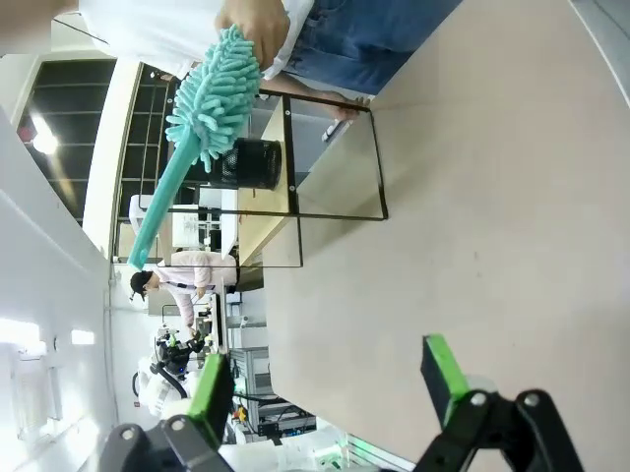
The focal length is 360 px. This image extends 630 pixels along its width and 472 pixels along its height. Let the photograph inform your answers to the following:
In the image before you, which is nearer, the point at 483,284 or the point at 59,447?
the point at 483,284

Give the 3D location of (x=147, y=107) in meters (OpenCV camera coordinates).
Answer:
(-2.605, -2.247, 5.110)

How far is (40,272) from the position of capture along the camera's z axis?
333.6 cm

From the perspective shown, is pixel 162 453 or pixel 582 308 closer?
pixel 162 453

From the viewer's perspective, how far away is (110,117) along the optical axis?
4.808 metres

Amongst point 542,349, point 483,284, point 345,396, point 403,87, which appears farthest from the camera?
point 345,396

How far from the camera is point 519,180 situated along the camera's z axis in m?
0.346

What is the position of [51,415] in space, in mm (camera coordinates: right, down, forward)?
(-2992, 1966, 3079)

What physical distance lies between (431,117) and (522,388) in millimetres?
403

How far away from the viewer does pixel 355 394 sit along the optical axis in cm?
74.1

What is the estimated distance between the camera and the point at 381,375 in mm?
647

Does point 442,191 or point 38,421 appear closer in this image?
point 442,191

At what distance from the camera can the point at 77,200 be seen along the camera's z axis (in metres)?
4.475

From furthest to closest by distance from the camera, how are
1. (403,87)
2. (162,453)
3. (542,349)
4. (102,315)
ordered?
(102,315) → (403,87) → (542,349) → (162,453)

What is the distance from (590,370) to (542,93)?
27.8 centimetres

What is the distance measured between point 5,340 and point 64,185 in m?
2.697

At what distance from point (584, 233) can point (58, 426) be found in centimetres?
486.1

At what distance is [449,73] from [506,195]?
21.3 centimetres

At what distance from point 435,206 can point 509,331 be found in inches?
8.83

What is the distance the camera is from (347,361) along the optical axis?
0.782 m

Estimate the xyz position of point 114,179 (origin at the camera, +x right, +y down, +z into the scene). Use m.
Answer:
(-2.894, -1.006, 4.775)

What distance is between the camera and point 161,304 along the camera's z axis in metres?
5.137

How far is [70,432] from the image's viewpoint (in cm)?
337.6
